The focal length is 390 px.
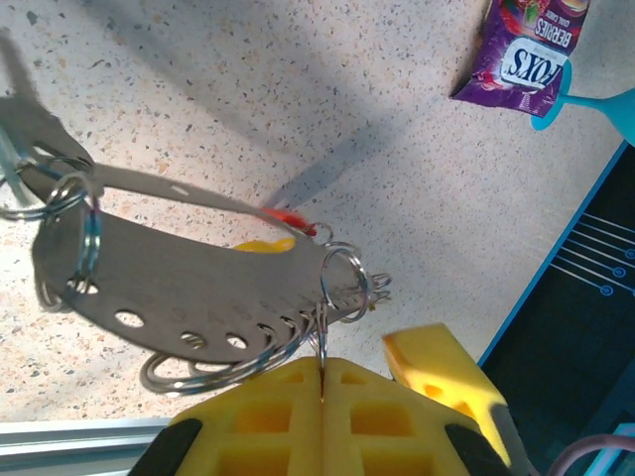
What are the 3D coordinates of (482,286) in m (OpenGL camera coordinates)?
(0.230, -0.068, -0.536)

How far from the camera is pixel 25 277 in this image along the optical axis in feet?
0.595

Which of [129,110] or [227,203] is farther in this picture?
[227,203]

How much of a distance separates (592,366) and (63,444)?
72.8 centimetres

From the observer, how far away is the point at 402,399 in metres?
0.070

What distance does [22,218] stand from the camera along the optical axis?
0.166 m

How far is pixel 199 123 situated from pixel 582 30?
1.406 feet

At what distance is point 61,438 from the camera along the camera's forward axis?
23.3cm

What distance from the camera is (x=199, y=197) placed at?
219mm

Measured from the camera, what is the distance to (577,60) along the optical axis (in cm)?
42.7

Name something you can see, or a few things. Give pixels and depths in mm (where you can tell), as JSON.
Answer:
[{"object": "keys", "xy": [268, 244], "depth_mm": 264}, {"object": "table", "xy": [397, 149], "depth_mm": 304}, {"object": "keyring", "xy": [198, 283]}]

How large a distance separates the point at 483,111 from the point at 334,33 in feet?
0.635

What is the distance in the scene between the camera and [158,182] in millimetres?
201

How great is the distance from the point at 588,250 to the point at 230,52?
0.729m

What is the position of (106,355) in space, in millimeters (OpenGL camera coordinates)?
(-124, -69, -225)

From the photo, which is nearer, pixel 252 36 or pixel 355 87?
pixel 252 36

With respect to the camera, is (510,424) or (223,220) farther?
(223,220)

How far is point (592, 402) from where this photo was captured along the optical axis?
61.2cm
